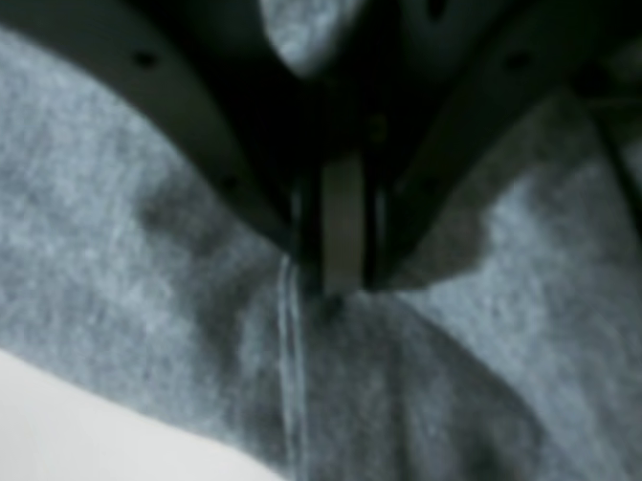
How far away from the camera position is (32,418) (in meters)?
0.13

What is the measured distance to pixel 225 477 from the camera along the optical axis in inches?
4.65

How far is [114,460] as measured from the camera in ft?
0.41

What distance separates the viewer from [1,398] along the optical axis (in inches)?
5.04

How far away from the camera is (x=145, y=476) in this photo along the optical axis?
0.401 ft

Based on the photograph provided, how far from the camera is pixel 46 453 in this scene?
0.13m

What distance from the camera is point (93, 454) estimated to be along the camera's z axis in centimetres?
12.4
